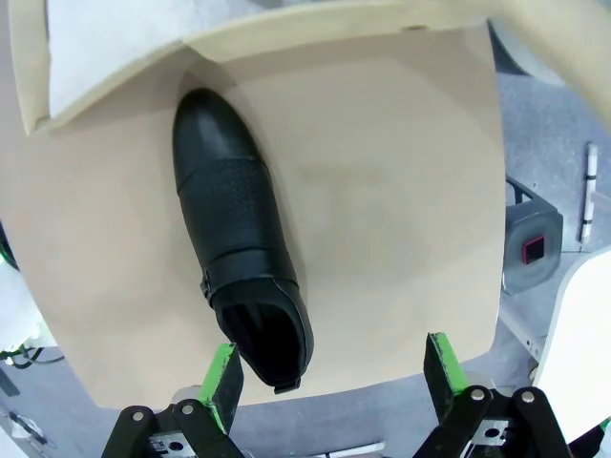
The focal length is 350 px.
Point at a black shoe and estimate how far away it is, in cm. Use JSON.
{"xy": [223, 180], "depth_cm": 26.6}
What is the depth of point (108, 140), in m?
0.296
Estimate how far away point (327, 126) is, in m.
0.303
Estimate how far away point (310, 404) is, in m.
1.604
